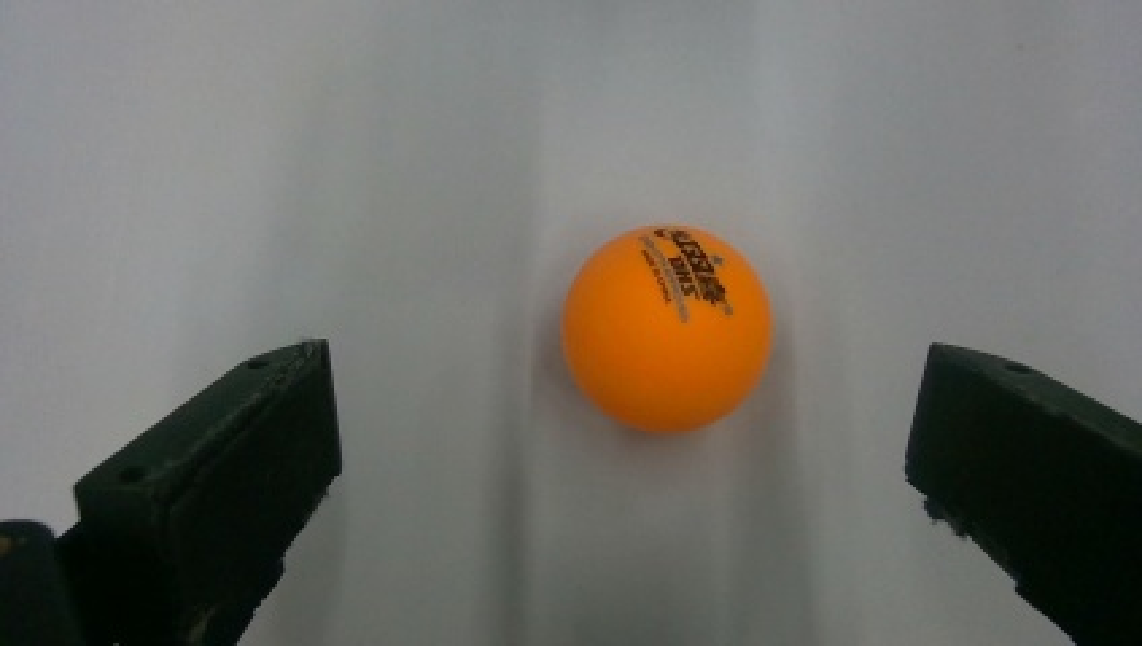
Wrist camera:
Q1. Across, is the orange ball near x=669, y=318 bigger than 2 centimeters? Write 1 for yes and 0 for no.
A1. 1

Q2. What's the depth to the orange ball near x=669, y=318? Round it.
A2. 10 centimeters

